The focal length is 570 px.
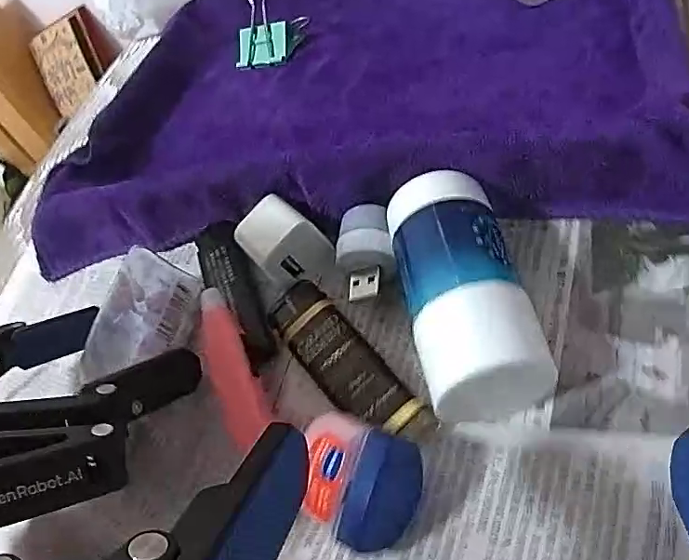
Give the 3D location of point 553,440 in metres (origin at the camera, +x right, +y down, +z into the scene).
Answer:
(0.059, 0.047, 0.152)

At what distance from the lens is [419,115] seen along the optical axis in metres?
0.250

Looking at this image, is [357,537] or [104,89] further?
[104,89]

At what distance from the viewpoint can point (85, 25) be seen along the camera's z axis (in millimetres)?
758

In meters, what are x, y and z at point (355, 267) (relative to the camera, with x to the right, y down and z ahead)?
(0.004, -0.004, 0.203)

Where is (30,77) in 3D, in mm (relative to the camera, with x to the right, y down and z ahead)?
(-563, -333, 837)

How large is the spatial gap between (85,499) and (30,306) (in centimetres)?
22.3

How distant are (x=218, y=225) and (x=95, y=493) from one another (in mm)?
136

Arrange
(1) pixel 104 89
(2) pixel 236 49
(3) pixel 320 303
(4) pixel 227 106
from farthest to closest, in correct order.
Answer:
(1) pixel 104 89
(2) pixel 236 49
(4) pixel 227 106
(3) pixel 320 303

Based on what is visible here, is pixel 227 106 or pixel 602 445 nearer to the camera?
pixel 602 445

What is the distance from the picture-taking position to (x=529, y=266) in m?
0.187

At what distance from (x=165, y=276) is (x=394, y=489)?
13.9cm

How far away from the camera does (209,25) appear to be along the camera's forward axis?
39.5 centimetres

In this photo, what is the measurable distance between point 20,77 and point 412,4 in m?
0.812

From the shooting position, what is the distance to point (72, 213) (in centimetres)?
29.9

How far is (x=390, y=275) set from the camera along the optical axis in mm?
206

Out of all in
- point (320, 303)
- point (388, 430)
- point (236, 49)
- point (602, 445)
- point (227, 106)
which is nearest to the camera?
point (602, 445)

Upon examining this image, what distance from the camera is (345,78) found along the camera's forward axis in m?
0.294

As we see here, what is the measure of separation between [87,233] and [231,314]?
14.4 cm

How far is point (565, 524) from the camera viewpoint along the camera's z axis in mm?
136

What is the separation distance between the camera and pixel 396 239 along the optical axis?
0.184 meters

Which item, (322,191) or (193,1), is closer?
(322,191)

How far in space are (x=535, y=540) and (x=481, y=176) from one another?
115 mm
